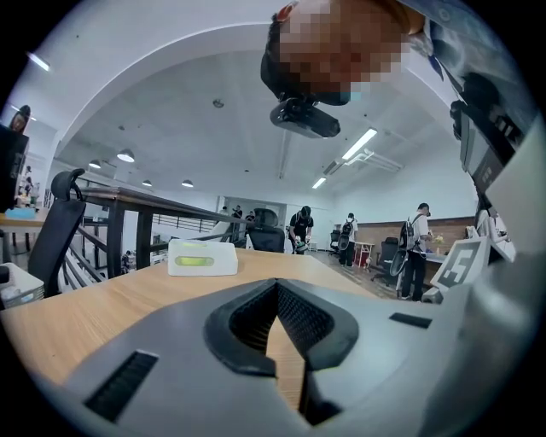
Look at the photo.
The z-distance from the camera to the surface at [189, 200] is 5.38 m.
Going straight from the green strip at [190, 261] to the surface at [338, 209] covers 6.12 m.
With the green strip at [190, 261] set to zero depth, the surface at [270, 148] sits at 3.57 m.
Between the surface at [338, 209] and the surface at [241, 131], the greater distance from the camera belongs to the surface at [338, 209].
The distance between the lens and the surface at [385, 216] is 2.94 m.
